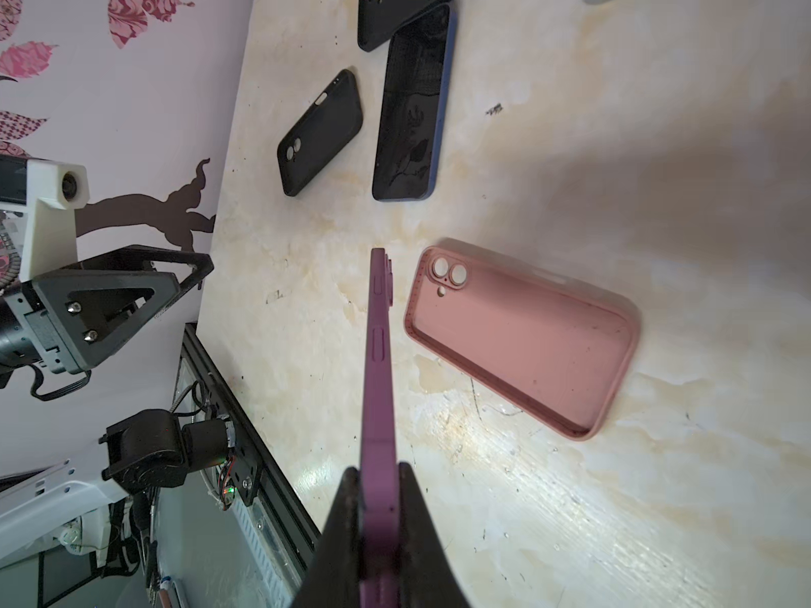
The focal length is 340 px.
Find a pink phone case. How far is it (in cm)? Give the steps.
Pixel: (541, 340)
Opposite edges: (411, 290), (620, 382)
Apparent span = √((620 − 411)² + (382 − 290)²) = 228 px
Actual span ≈ 15.3 cm
Distance = focal length × actual span ÷ apparent span = 340 × 15.3 ÷ 228 = 22.8 cm
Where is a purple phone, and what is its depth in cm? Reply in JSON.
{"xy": [379, 461], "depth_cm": 7.2}
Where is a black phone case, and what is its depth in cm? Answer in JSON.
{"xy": [328, 125], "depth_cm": 39.0}
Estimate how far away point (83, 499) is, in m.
0.394
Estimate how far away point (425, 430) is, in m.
0.274
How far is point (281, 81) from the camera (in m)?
0.490
